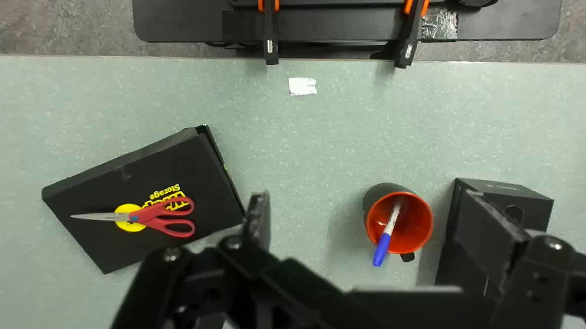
Prompt: I'm trying to tell which is farther from the camera, the spot at (211, 99) or the spot at (278, 289).
Response: spot at (211, 99)

Prompt: Give me the depth of the spot at (56, 103). [millimetres]
Response: 566

Prompt: How much distance lies between the spot at (42, 178) and the spot at (18, 218), point to point, in millimetres?
Response: 87

Prompt: camera distance: the spot at (278, 22) less than the spot at (18, 218)? Answer yes or no.
Response: yes

Prompt: Need depth of the spot at (42, 178) from the camera. [millimetres]
Response: 591

Prompt: What depth would a depth sensor at the camera report for the spot at (172, 131), in millimetres?
Response: 568

Prompt: Could you work out the distance between the spot at (211, 99) and the spot at (172, 131), in millimetres?
Response: 82

